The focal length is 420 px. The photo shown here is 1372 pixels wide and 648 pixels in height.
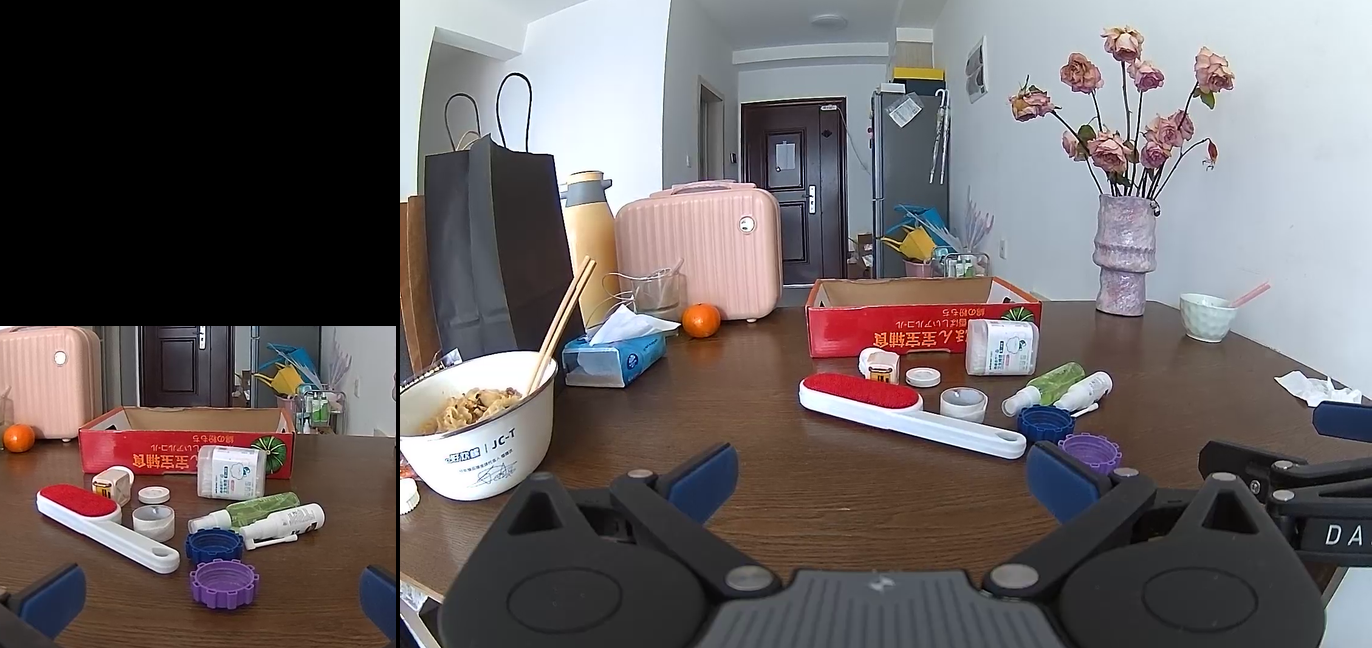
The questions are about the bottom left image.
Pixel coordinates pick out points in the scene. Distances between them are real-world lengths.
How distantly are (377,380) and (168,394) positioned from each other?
143.73 inches

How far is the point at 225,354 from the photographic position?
4818 millimetres

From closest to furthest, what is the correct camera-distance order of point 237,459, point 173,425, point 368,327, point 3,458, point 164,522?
point 164,522 < point 237,459 < point 3,458 < point 173,425 < point 368,327

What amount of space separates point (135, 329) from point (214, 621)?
487.5cm

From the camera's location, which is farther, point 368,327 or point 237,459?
point 368,327

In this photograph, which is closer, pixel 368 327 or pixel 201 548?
pixel 201 548

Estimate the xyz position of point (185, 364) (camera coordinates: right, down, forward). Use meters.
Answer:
(-0.162, -1.467, 4.914)

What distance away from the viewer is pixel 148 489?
55.6 cm

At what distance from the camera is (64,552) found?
0.412 metres

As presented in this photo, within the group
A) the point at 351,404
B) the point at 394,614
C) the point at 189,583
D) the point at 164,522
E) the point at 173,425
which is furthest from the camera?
the point at 351,404

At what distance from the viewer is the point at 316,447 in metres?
0.784

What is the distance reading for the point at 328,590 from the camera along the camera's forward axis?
1.114 feet

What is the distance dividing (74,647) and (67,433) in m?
0.627

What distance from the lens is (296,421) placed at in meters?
2.538

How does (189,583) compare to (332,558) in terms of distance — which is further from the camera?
(332,558)

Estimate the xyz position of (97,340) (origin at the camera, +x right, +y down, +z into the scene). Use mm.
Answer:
(-224, -316, 866)

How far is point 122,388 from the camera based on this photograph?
14.430 feet

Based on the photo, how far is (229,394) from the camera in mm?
4980

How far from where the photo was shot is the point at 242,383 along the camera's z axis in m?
4.494

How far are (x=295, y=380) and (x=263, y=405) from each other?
60.5cm

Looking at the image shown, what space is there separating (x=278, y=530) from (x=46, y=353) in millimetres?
609

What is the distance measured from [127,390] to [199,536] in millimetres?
4421

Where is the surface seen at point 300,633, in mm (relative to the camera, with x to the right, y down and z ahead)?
(74, 108, 291)
